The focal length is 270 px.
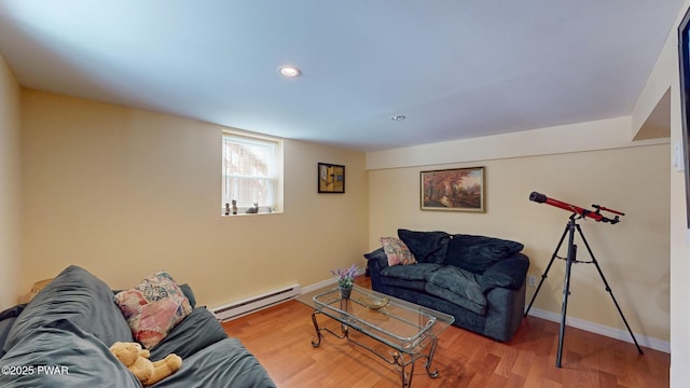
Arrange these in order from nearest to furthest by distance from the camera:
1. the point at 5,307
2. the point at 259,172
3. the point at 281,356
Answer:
the point at 5,307
the point at 281,356
the point at 259,172

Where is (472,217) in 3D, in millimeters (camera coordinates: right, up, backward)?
(1650, -299, -3480)

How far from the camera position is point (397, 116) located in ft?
8.41

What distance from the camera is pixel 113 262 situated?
228 cm

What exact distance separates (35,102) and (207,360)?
221 cm

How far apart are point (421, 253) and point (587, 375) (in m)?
1.80

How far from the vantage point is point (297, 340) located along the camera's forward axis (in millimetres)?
2492

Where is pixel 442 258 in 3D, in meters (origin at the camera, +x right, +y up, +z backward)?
(1.21, -0.80, -3.35)

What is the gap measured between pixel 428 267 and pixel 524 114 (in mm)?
1832

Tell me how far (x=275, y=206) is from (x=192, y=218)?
3.39 ft

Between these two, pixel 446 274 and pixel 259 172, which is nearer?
pixel 446 274

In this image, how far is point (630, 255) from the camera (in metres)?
2.49

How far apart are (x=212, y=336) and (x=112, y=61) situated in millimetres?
1709

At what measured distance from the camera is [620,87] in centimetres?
185

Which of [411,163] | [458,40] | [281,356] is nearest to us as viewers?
[458,40]

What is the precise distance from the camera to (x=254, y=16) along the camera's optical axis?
114 cm

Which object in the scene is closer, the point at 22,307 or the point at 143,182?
the point at 22,307

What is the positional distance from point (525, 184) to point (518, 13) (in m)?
2.47

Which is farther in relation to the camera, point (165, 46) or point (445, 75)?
point (445, 75)

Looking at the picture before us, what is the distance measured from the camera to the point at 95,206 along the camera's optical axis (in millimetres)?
2195

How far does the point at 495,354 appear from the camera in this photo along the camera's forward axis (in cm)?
228

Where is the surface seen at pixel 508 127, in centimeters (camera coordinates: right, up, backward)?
(176, 72, -291)

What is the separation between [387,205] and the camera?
4449mm
